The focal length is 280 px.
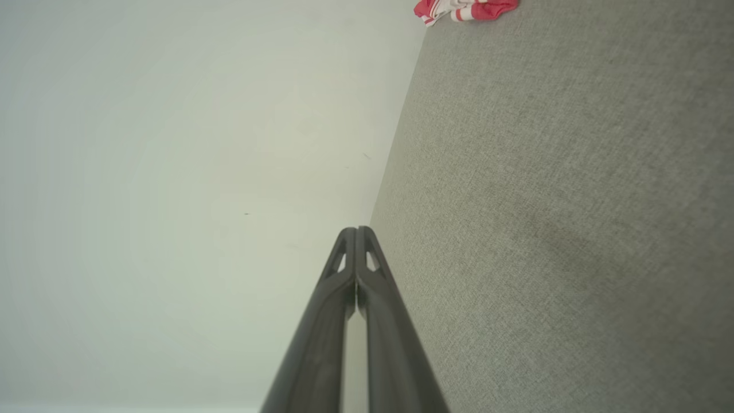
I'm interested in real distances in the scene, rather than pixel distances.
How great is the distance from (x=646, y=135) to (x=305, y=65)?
51.6 cm

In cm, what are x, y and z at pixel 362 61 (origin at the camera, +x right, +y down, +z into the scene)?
(-1.1, -30.6, 51.8)

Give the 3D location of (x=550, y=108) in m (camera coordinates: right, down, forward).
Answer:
(0.108, -0.071, 0.165)

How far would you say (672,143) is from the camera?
10.8 cm

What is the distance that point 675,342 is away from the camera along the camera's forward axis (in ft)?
0.33

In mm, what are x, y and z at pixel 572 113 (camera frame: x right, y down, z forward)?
(111, -62, 151)

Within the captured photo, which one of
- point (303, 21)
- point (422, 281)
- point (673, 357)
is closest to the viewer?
point (673, 357)

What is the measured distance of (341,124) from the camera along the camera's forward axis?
21.85 inches

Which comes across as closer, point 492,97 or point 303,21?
point 492,97

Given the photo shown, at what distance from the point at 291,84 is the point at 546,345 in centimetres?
53.6

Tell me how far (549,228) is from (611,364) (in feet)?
0.23

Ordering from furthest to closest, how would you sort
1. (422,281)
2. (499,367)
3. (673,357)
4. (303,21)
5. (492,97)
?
(303,21), (422,281), (492,97), (499,367), (673,357)

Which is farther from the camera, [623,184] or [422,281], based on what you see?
[422,281]

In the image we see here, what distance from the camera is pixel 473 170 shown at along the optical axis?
226 millimetres

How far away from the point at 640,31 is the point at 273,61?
50.5 centimetres

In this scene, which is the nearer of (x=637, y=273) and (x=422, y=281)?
(x=637, y=273)

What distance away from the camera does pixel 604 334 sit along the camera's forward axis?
0.405ft

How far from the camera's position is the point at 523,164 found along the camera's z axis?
0.18 m

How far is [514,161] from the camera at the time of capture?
18.6 centimetres

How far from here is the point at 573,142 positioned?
0.486 feet

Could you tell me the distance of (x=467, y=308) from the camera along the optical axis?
20.8cm

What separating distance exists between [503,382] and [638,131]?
150mm

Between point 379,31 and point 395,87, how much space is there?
0.10m
